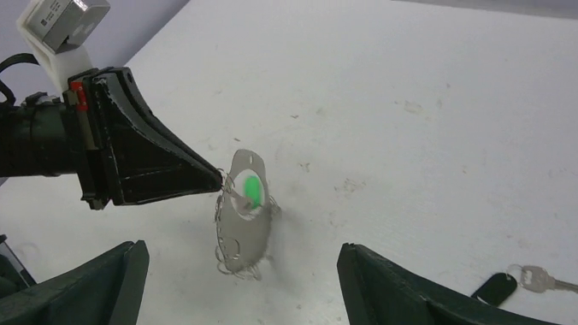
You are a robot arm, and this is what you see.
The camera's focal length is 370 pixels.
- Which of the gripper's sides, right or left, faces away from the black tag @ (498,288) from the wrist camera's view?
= left
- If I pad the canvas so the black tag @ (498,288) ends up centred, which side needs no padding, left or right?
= left
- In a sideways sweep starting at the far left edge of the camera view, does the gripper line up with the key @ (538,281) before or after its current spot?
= after
